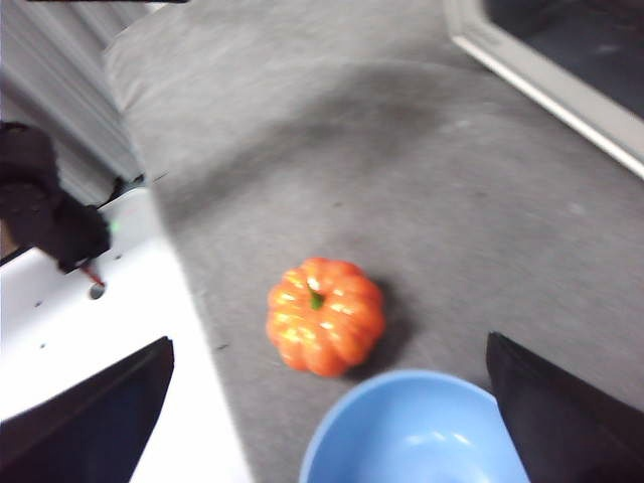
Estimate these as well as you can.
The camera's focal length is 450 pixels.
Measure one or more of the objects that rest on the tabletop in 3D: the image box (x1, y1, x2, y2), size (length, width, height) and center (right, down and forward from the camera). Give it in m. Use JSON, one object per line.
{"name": "orange pumpkin", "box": [267, 258, 384, 376], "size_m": [0.079, 0.076, 0.054], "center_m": [0.005, 0.058, 0.325]}

